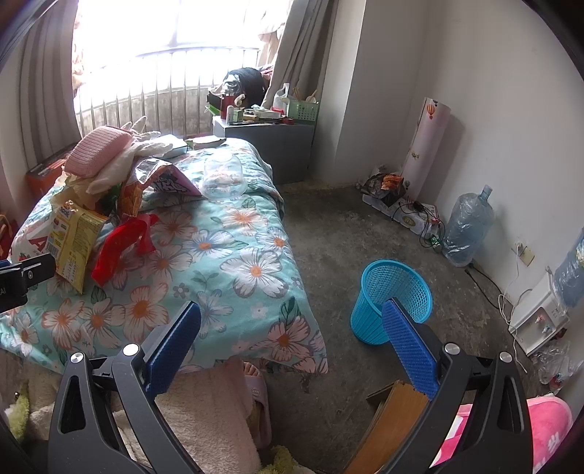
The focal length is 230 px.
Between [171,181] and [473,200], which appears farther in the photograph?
[473,200]

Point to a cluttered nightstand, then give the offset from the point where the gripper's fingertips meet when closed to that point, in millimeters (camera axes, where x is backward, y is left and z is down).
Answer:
(266, 135), offset (-1047, 129, -639)

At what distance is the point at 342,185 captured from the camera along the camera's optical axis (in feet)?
5.11

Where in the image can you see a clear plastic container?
(225, 179)

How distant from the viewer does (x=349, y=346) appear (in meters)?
0.69

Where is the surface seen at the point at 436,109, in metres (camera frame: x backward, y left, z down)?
(-0.945, -0.870, -0.777)

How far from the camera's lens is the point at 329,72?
3.787ft

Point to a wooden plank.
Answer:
(394, 423)

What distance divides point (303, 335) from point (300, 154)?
132.4 centimetres

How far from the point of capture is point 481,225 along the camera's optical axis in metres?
0.91

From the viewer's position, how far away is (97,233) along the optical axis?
19.0 centimetres

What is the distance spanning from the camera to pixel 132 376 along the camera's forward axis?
0.163 feet

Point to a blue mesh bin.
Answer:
[369, 312]

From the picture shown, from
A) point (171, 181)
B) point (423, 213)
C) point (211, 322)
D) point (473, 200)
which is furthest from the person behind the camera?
point (423, 213)

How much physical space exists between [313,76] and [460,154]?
1.13 meters

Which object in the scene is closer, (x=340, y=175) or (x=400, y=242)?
(x=400, y=242)

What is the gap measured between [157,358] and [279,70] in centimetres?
160.4

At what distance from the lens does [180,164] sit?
1.371ft

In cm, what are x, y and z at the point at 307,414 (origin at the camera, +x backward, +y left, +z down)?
(-51.0, -5.1, 50.3)

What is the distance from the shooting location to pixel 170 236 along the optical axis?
10.97 inches

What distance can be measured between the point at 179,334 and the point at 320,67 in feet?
5.49
